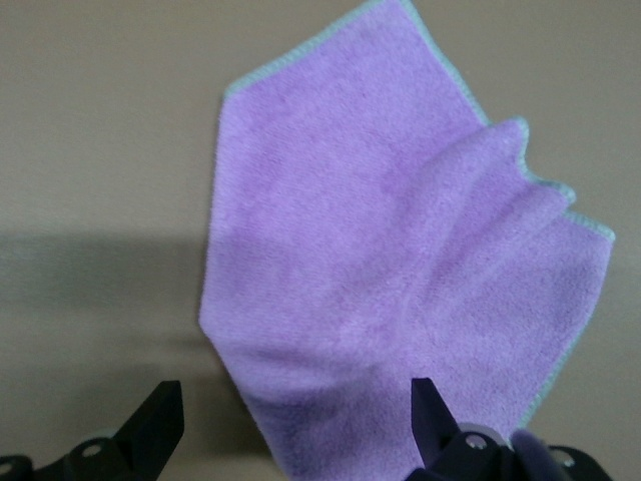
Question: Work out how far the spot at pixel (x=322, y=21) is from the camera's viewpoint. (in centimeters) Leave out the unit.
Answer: 18.9

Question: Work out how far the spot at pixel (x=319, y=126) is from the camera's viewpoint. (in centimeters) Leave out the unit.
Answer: 18.3

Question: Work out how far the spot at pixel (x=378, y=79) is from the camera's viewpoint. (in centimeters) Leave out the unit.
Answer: 19.0

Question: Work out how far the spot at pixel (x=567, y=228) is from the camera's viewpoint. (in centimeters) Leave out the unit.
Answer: 19.8

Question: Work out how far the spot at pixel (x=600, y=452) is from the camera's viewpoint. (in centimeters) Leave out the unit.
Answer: 19.5

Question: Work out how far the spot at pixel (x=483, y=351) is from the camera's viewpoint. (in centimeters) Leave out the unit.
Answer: 18.7

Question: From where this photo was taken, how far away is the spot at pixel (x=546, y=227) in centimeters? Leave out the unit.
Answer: 19.8

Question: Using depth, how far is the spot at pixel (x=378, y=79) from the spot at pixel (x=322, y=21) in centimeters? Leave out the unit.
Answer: 4.0

